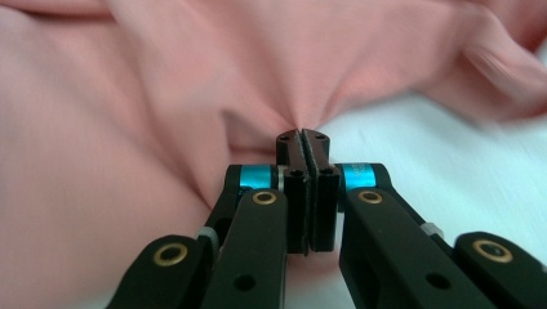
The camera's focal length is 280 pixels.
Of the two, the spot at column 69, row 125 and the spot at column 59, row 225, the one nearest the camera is the spot at column 59, row 225.
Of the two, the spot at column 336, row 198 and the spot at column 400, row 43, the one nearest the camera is the spot at column 336, row 198.
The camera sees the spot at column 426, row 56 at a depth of 15.1 centimeters.
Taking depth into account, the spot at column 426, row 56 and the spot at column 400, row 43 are 1.6 centimeters apart.
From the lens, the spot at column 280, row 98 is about 13.8 centimeters away.
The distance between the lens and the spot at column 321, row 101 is 13.4 centimeters.
